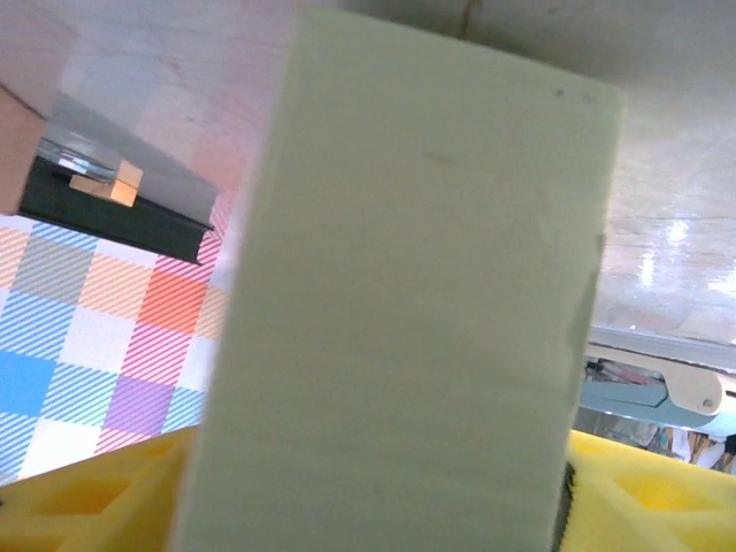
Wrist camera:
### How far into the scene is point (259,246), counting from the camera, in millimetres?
52 millimetres

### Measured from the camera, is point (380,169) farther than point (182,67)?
no

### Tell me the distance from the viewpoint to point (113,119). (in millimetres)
149 millimetres

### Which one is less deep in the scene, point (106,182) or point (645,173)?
point (645,173)

